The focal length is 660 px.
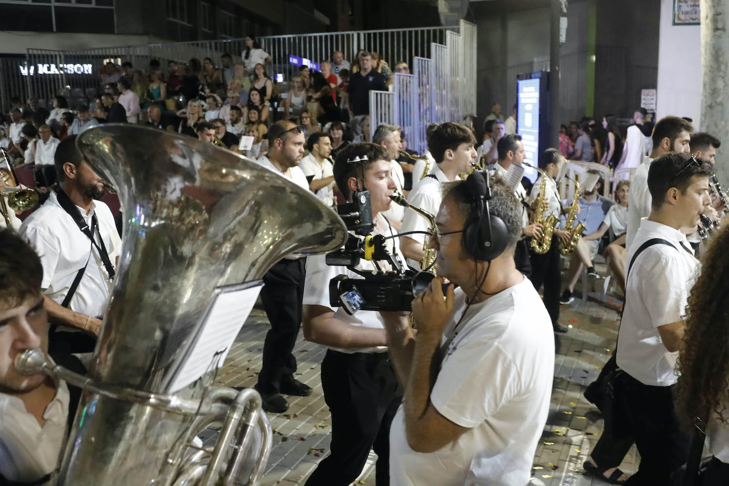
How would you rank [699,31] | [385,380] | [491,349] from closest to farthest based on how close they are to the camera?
1. [491,349]
2. [385,380]
3. [699,31]

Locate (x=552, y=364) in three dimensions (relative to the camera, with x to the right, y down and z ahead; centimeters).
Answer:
(58, 37, 200)

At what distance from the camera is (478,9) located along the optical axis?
17.4m

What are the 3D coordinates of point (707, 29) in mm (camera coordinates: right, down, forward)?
(4501, -2803, 8468)

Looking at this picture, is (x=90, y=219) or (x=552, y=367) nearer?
(x=552, y=367)

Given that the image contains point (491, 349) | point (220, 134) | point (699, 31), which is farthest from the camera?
point (699, 31)

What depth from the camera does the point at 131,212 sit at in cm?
160

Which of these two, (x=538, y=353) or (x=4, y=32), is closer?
(x=538, y=353)

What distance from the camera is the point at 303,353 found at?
21.2 ft

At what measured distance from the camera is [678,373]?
282cm

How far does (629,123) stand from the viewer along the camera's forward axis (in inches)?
618

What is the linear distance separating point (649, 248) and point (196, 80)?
14421 millimetres

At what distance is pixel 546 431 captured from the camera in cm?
469

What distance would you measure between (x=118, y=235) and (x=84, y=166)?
0.69 m

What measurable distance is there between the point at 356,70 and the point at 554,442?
9421mm

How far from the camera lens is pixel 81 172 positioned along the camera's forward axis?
3673mm

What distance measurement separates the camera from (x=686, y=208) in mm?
3128

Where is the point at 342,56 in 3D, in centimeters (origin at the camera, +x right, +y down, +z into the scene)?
(-45, -391, 1397)

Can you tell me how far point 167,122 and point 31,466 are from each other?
1371 cm

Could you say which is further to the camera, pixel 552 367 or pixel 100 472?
pixel 552 367

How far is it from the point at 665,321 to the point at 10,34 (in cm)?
2466

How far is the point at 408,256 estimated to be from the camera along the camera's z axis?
445 cm

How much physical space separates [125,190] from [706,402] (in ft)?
6.57
